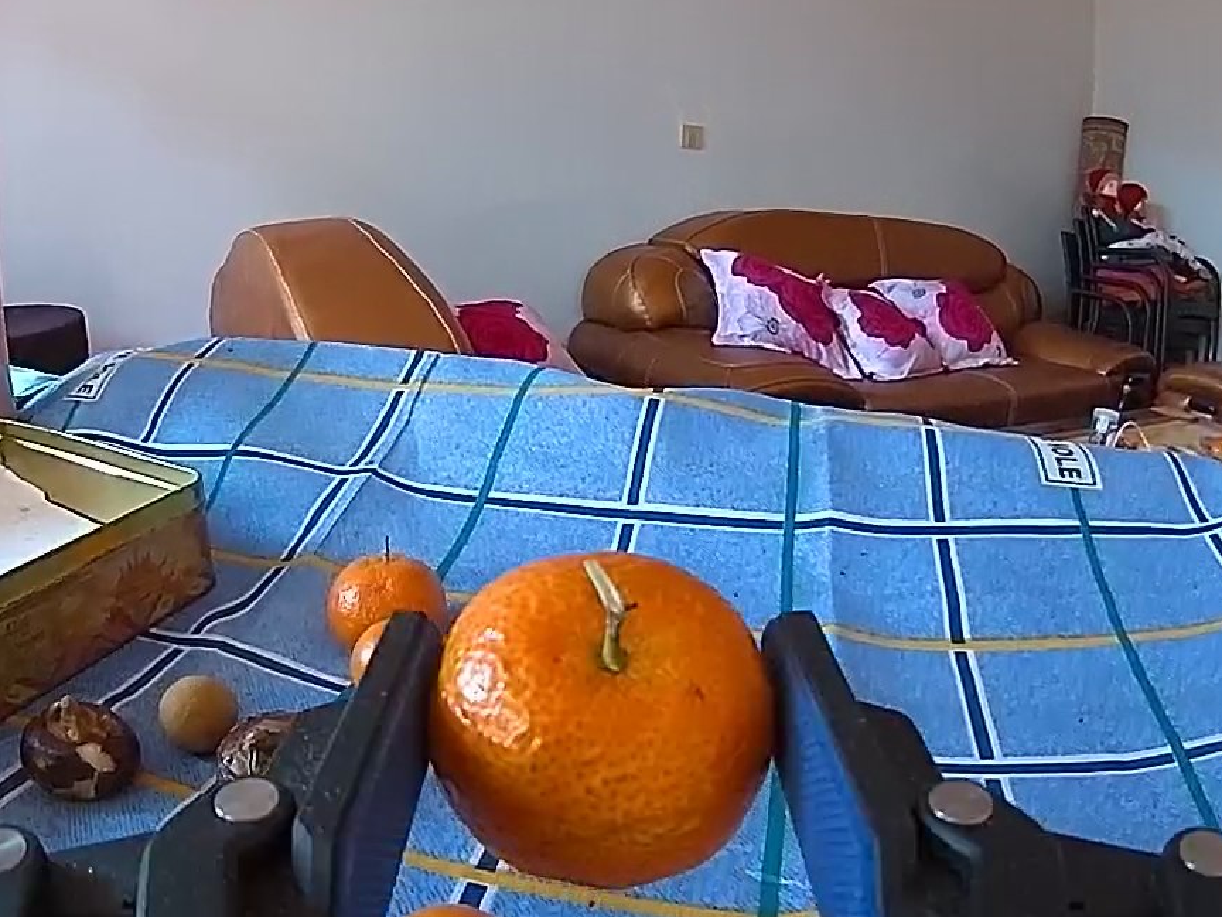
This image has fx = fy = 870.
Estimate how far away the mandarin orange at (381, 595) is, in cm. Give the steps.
True span ≈ 4.6 cm
Edges: (326, 607), (442, 584)
Span in the image = √((442 - 326)² + (607 - 584)²) = 118 px
Distance = focal length · true span / span in the image = 870 · 4.6 / 118 = 33.9 cm
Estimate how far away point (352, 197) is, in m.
2.55
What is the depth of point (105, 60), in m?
2.10
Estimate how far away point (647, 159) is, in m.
2.93
